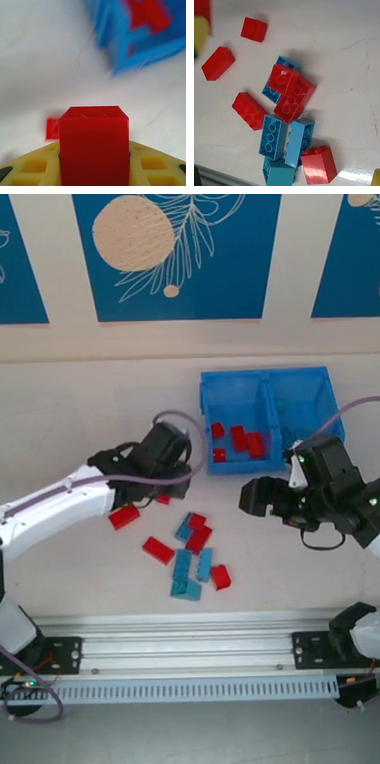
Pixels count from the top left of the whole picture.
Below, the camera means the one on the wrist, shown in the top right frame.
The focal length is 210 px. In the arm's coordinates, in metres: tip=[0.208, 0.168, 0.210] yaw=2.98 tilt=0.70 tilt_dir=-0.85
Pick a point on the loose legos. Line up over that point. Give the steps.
Loose legos: pixel (285, 117)
Spot straight below the gripper: (372, 122)
Error right in the image ≈ -0.113 m
Error up in the image ≈ 0.001 m
Image right, in the arm's axes = (cos(yaw), sin(yaw)) = (cos(2.98), sin(2.98)) = (-0.987, 0.161)
Image up, in the arm's axes = (-sin(yaw), cos(yaw)) = (-0.161, -0.987)
Move = error right · image right + error up · image up = -0.113 · (-0.987, 0.161) + 0.001 · (-0.161, -0.987) = (0.111, -0.019) m
New position = tip + move = (0.208, 0.168) + (0.111, -0.019) = (0.319, 0.149) m
Distance to move = √(0.111² + (-0.019)²) = 0.113 m
Lined up to begin with (within 0.02 m)? 0.113 ≥ 0.02, so no
